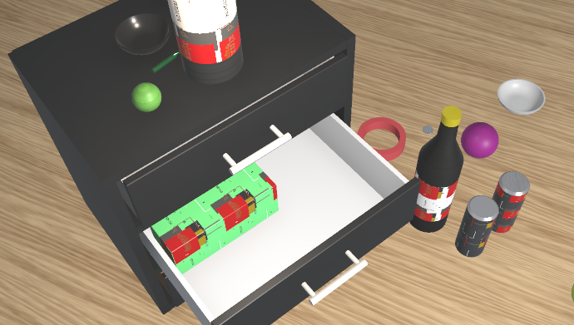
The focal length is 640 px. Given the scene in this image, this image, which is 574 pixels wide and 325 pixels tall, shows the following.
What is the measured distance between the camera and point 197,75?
0.905 meters

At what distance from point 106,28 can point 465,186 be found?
74.4 cm

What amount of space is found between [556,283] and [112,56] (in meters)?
0.854

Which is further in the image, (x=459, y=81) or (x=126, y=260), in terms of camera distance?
(x=459, y=81)

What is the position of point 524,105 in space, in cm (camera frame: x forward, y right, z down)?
(140.0, 52.1, -12.6)

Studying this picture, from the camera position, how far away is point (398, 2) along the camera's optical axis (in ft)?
5.355

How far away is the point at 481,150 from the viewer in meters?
1.275

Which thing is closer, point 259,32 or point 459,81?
point 259,32

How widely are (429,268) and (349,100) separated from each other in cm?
35.1

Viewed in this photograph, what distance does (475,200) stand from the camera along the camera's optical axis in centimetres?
110.3

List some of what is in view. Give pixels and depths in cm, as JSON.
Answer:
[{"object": "box", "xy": [216, 217], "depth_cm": 99.4}]

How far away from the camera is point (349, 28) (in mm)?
1579

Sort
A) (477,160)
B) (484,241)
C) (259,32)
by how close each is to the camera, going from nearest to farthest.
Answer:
(259,32) → (484,241) → (477,160)

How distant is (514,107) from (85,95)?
0.922 metres

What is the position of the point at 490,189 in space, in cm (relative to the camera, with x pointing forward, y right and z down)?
(127.6, 40.6, 5.3)

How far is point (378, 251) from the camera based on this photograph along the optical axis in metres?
1.202

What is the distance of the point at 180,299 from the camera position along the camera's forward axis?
1123mm

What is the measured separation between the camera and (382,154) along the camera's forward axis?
4.297 ft
